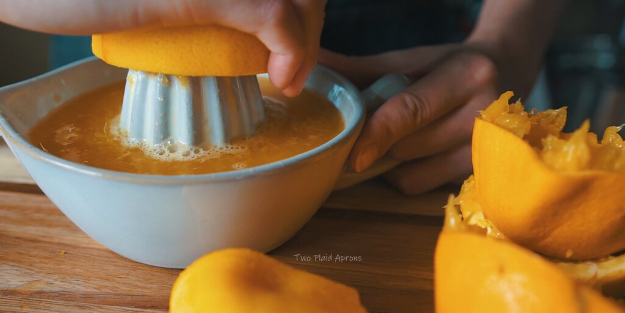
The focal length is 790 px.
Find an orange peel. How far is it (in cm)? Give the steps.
Position in the image: (184, 50)
Opposite edges: (91, 46), (268, 54)
Span in the image = √((268 - 91)² + (54 - 46)²) = 177 px
Actual span ≈ 7.8 cm
Distance from the camera = focal length × actual span / span in the image = 790 × 7.8 / 177 = 34.8 cm
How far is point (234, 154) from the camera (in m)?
0.38
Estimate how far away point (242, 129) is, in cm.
40.3
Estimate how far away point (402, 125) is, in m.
0.41
